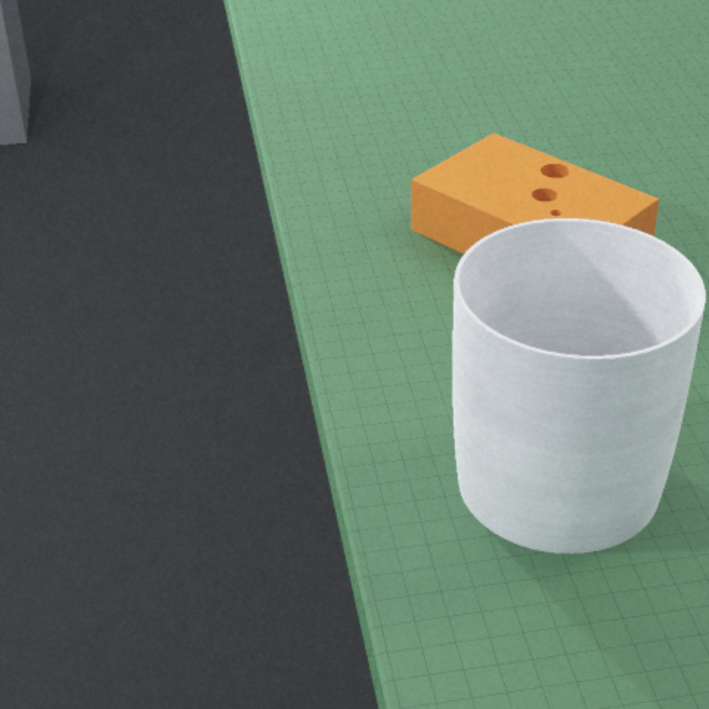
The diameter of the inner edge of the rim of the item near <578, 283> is 4.3 inches.
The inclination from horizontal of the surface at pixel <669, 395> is 89 degrees.
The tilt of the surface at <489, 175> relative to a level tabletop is 0 degrees.
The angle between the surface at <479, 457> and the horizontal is 87 degrees.
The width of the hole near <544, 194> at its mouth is 0.7 inches.
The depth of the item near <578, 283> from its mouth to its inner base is 4.6 inches.
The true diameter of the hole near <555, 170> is 0.8 inches.
